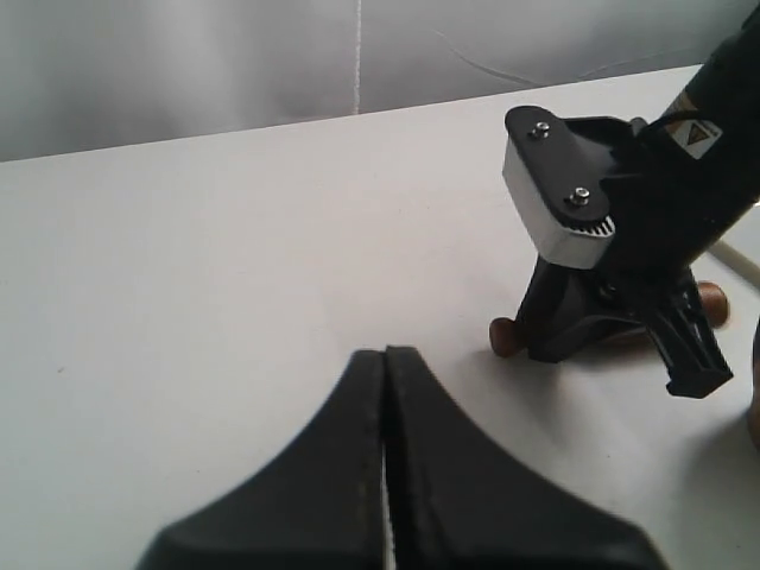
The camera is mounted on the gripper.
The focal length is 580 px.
Where's the small orange-and-white sticker at column 691, row 133 relative to you, gripper frame, all three ways?
Answer:
In the end effector's own frame, reaching the small orange-and-white sticker at column 691, row 133 takes a move of 0.126 m to the right, 0.035 m up and 0.141 m forward.
